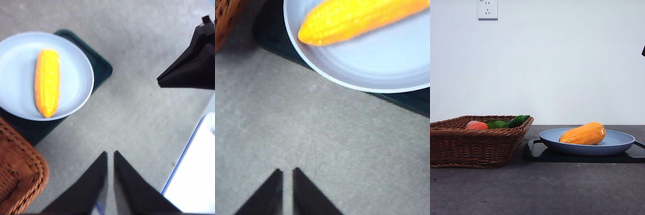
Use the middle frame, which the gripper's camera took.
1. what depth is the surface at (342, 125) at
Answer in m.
0.291 metres from the camera.
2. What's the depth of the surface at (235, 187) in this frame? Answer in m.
Maybe 0.293 metres.
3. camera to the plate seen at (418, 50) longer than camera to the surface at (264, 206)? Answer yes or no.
Yes.
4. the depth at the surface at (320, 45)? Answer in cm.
Around 29.3 centimetres.
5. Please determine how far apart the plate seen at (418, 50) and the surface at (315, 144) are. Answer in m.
Just about 0.126 metres.
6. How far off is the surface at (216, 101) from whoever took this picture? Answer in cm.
Its depth is about 32.4 centimetres.
